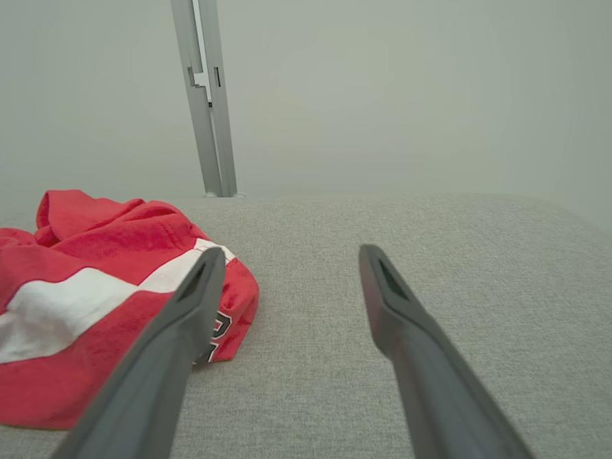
(1) Verify: the surface at (5, 127) has smaller depth from the camera than the surface at (178, 218).
Solution: No.
(2) Range to the surface at (210, 433) (m)?
Solution: Close to 0.186 meters.
(3) Looking at this photo, what's the depth of the surface at (486, 257) (m)?
Solution: Estimated at 0.332 meters.
(4) Out of the surface at (595, 333) and the surface at (285, 199), which one is the farther away?
Solution: The more distant is the surface at (285, 199).
(5) distance from camera to the surface at (588, 32) (m)?
Solution: About 0.614 meters from the camera.
(6) What is the true 3D distance from the surface at (5, 127) to the surface at (486, 257) (m)?
Solution: About 0.936 meters apart.
